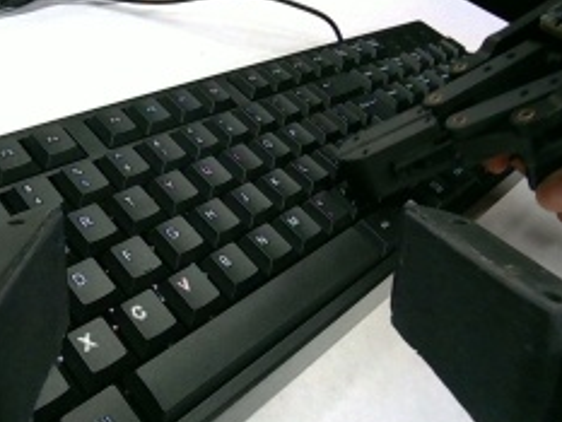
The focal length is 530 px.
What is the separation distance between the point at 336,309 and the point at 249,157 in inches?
2.86

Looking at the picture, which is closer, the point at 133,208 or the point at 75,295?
the point at 75,295

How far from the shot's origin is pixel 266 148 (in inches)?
9.13

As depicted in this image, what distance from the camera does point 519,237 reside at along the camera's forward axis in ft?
0.966

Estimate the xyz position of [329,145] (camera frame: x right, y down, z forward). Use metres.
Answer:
(0.021, -0.031, 0.252)

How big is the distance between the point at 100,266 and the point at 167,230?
0.027 m

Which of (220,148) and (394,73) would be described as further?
(394,73)

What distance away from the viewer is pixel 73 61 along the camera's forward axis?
264mm

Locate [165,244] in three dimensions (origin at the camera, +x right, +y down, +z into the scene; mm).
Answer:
(-40, 12, 176)

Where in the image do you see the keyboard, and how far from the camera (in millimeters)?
[162, 191], 191 millimeters

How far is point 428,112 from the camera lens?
0.228 metres

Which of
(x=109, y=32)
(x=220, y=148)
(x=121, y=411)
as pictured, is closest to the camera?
(x=121, y=411)

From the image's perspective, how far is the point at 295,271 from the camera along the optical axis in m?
0.192

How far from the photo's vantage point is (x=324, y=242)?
21.5 centimetres

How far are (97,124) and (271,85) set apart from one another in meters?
0.101

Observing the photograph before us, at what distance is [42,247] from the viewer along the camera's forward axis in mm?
84

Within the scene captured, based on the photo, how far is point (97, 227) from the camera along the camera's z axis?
169mm

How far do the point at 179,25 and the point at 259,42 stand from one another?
0.054m
